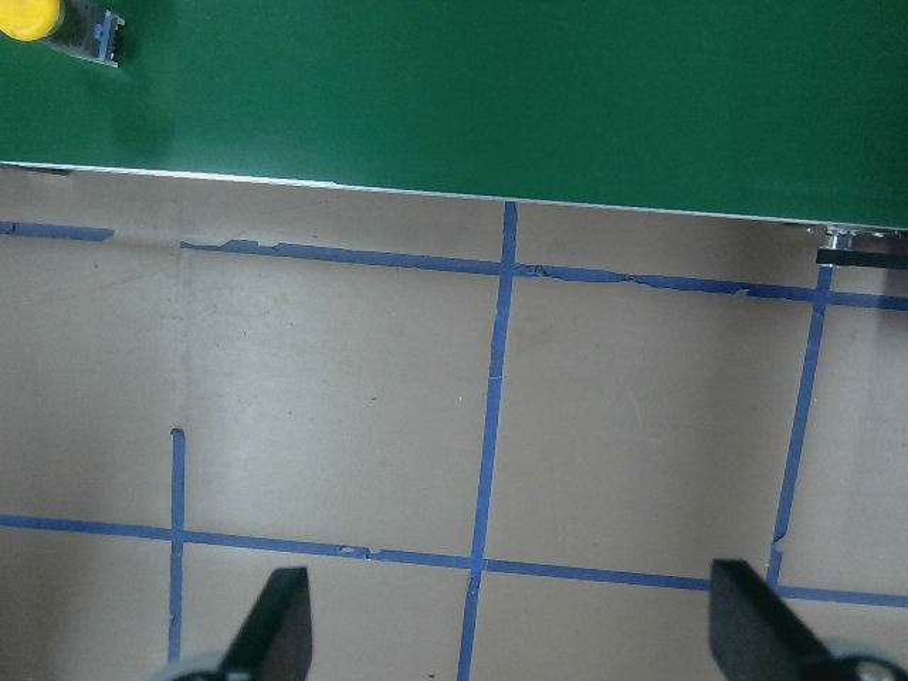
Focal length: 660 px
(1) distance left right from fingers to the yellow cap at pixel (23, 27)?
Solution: left 0.243 meters
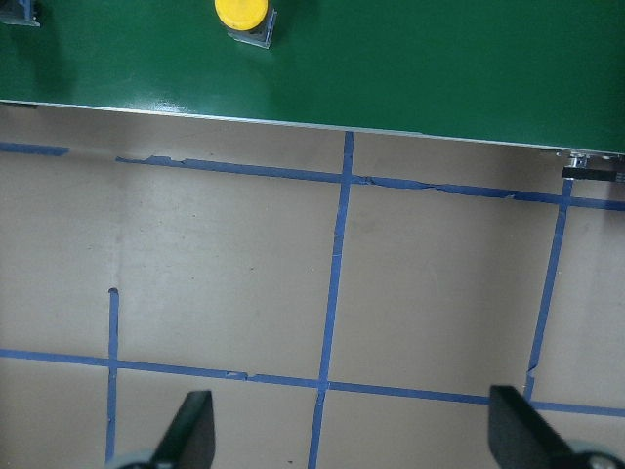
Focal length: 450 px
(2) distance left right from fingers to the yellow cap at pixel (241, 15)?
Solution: left 0.069 meters
